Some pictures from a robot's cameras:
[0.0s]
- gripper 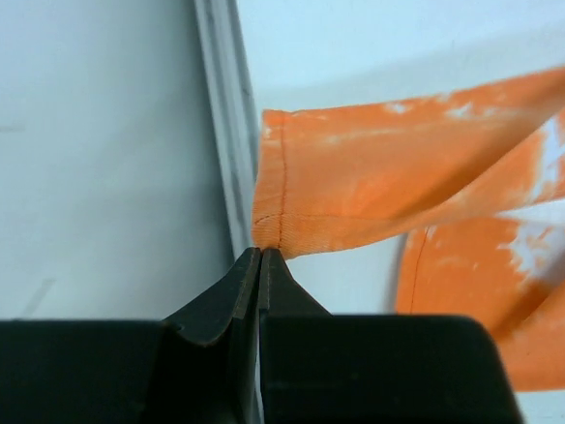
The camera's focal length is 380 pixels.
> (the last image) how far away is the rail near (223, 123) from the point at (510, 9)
Approx. 10.2 in.
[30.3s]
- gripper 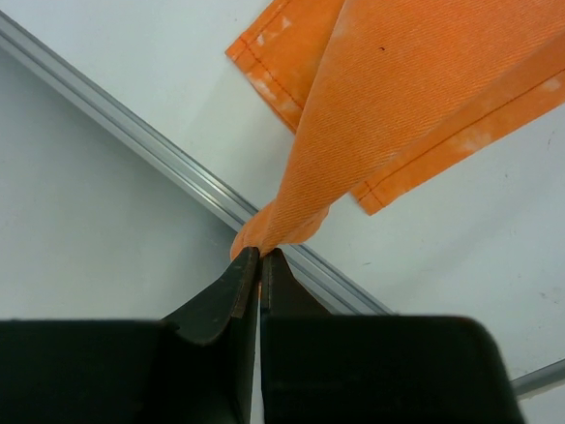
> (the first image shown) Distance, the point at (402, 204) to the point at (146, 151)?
Approx. 9.4 in.
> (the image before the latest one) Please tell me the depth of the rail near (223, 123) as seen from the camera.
Approx. 15.4 in.
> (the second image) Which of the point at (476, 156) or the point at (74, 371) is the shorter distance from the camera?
The point at (74, 371).
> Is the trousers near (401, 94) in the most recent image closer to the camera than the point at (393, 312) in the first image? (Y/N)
Y.
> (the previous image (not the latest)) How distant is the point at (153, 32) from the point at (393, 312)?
Approx. 14.1 in.
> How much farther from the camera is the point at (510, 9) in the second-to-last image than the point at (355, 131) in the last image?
4.5 in.
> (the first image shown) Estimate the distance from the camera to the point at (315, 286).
Approx. 13.5 in.
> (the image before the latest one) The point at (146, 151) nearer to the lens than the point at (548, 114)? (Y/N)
N.
